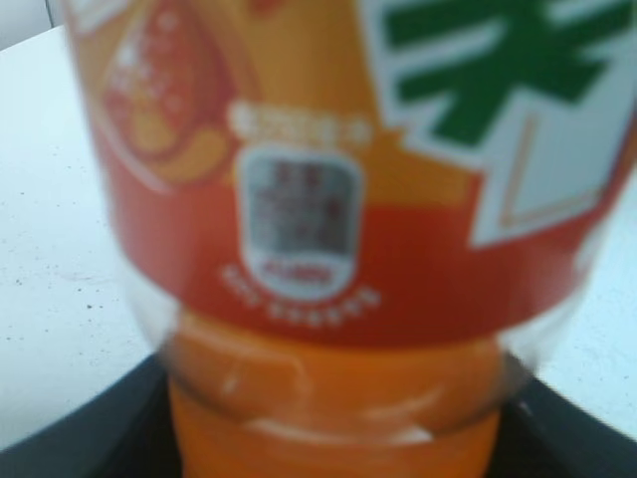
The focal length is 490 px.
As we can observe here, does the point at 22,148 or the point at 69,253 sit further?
the point at 22,148

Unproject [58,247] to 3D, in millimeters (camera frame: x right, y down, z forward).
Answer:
(-121, 12, 230)

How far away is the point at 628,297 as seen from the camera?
0.699 feet

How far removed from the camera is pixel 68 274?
215 millimetres

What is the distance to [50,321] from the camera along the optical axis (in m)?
0.194

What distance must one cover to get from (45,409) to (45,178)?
0.513 feet

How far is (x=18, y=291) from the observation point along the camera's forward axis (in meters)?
0.207

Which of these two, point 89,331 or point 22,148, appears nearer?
point 89,331

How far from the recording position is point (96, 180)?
27.7 centimetres

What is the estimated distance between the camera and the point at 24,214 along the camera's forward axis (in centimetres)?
25.0

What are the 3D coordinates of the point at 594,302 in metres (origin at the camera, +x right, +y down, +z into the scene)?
(0.118, 0.034, 0.212)

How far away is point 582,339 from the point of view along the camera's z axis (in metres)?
0.194

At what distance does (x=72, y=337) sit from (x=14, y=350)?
2.0 cm

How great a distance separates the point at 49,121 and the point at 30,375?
215 millimetres

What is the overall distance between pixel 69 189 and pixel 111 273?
3.17 inches

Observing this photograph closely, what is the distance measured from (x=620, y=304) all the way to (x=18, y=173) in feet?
1.029

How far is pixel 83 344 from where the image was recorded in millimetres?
185

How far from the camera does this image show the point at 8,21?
406mm

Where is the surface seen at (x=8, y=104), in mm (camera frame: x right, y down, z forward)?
(-222, -85, 353)

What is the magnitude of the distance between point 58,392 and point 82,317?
35 millimetres
